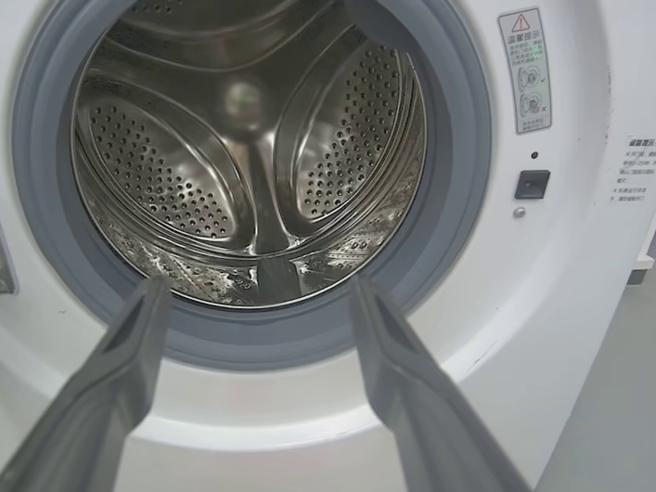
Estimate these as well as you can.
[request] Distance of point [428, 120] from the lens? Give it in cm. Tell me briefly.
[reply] Seen from the camera, point [428, 120] lies at a depth of 37.5cm.
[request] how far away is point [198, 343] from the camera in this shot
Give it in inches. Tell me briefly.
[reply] Relative to the camera, point [198, 343] sits at a depth of 15.3in.
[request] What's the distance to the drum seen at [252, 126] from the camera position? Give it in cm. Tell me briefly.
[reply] In camera coordinates, the drum seen at [252, 126] has a depth of 69.9cm.
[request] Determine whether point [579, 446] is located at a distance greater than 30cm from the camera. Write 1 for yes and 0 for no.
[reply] 1
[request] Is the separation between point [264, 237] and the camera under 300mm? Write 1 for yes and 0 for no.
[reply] 0
